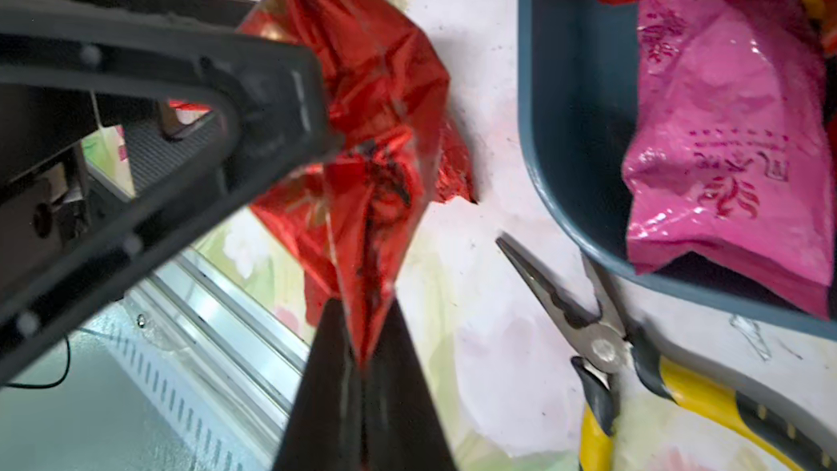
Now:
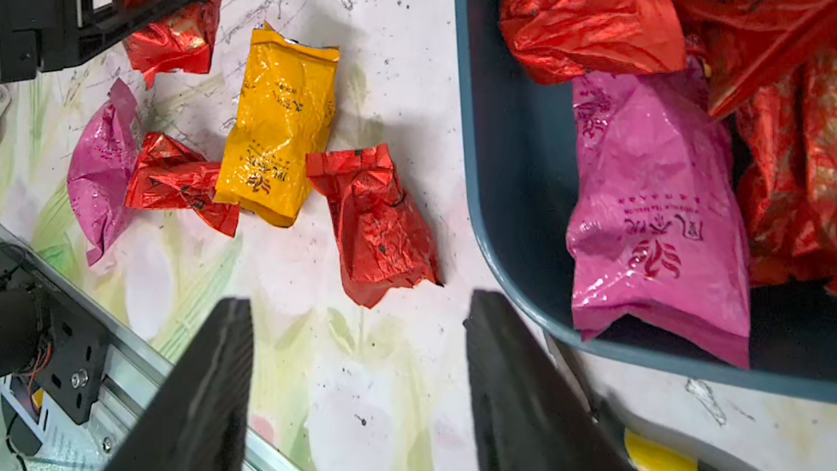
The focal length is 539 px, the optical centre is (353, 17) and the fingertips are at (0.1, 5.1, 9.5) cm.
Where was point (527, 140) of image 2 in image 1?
[582, 62]
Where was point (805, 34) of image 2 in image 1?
out of view
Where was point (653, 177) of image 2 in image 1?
[733, 110]
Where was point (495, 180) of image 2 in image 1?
[548, 102]
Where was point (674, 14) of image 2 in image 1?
out of view
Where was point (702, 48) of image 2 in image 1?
out of view
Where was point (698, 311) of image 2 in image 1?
[773, 255]
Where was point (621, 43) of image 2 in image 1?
out of view
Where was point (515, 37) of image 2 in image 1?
out of view
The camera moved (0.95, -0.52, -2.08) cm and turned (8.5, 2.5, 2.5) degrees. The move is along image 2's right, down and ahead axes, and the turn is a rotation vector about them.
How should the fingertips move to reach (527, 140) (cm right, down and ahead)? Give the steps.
Match in image 1: (582, 62)
Lens distortion: small
Without the rotation = (582, 62) rotated by (-8.5, -2.5, -2.5) degrees = (563, 133)
Disparity in x = 563 - 527 = 36 px
Pixels from centre = 563 - 353 = 210 px
Depth = (focal length * move right - pixels from centre * move ahead) / disparity = (539 * 0.95 - 210 * (-2.08)) / 36 = (512.05 - (-436.8)) / 36 = 948.85 / 36 = 26.4 cm
Right of the camera: about 8.6 cm
Down from the camera: about 5.6 cm
Offset = (right, down, depth) - fingertips = (8.6, 5.6, 26.4) - (0.1, 5.1, 9.5) = (8.5, 0.5, 16.9) cm
Would the fingertips close on that exact spot? no
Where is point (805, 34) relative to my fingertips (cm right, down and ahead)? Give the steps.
Match in image 1: out of view, so can't triangulate
Depth by eye: about 15.3 cm
Right of the camera = (x - centre x) * depth / focal length = (805 - 353) * 15.3 / 539 = 12.8 cm
Down from the camera = (y - centre y) * depth / focal length = (34 - 17) * 15.3 / 539 = 0.5 cm
Offset = (right, down, depth) - fingertips = (12.8, 0.5, 15.3) - (0.1, 5.1, 9.5) = (12.7, -4.6, 5.8) cm
Would the fingertips close on that exact spot? no
